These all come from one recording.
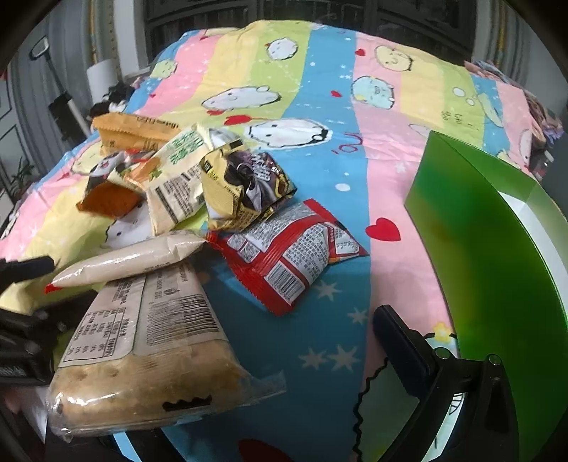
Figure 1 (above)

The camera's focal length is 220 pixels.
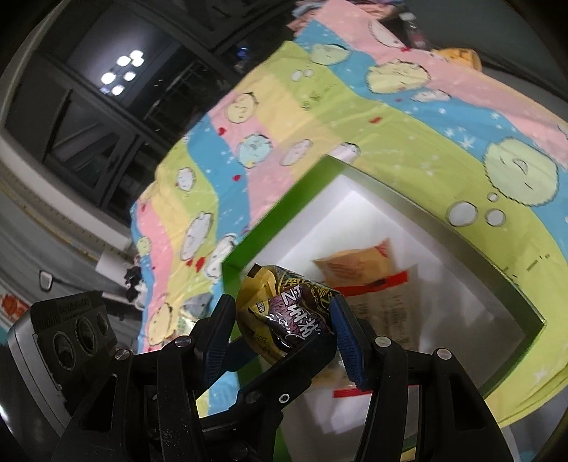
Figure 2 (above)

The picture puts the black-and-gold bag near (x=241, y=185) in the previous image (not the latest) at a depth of 11 centimeters.
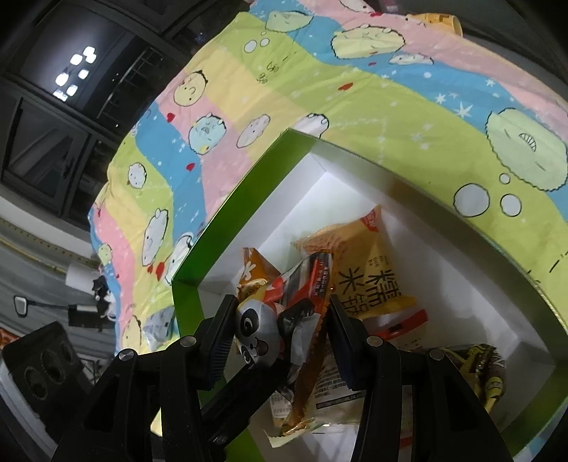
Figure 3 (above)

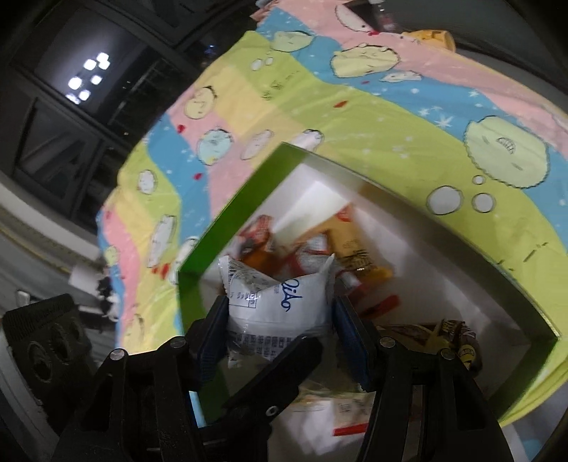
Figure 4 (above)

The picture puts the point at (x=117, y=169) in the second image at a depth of 105 centimeters.
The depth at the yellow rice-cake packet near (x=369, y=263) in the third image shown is 13 centimeters.
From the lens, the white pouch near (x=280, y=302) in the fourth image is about 10 centimeters away.
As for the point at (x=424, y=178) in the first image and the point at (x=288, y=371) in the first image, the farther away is the point at (x=424, y=178) in the first image.
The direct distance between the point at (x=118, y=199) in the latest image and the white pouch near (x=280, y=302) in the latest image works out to 76 centimeters.
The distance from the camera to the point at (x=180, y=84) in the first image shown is 40 centimeters.
